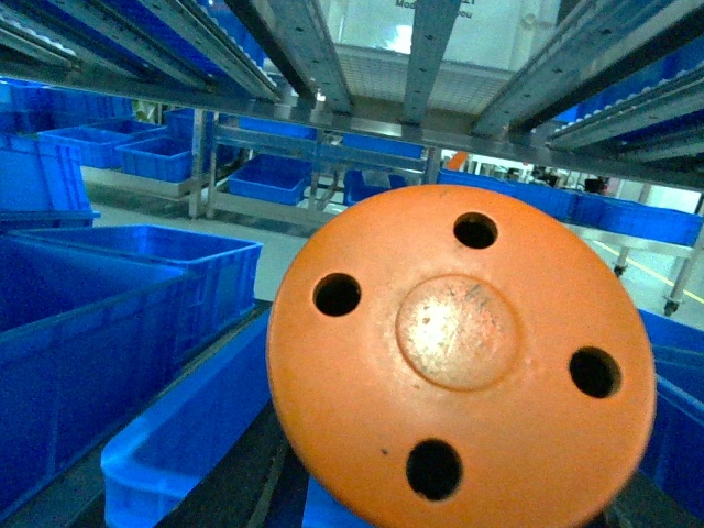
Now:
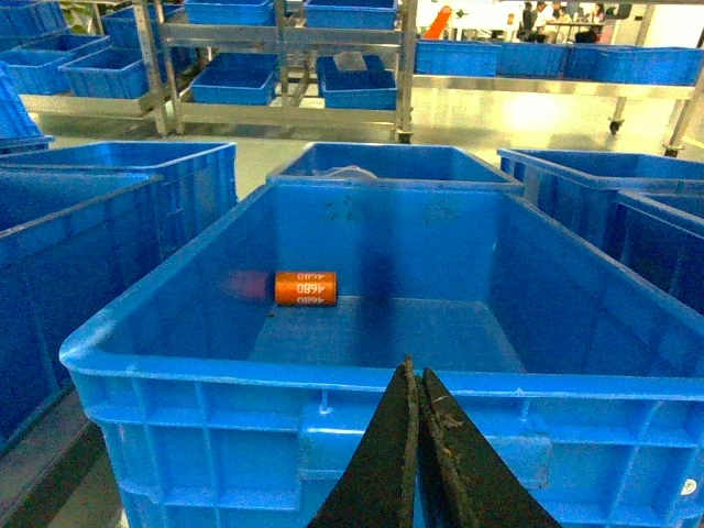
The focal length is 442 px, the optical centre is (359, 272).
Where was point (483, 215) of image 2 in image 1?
hidden
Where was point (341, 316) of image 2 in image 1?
hidden
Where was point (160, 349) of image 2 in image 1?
[175, 457]
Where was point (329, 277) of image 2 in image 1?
hidden
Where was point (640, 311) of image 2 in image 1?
hidden
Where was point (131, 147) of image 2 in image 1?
[167, 234]
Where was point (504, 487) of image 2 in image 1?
on the gripper
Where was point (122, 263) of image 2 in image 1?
[141, 350]
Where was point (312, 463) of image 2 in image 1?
out of view
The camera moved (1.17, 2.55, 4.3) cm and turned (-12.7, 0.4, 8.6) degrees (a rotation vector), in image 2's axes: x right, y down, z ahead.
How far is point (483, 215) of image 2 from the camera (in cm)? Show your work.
Match in image 1: hidden, so can't triangulate
Depth ≈ 57.4 cm
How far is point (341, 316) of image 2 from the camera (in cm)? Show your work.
Match in image 1: hidden, so can't triangulate
Depth ≈ 56.8 cm
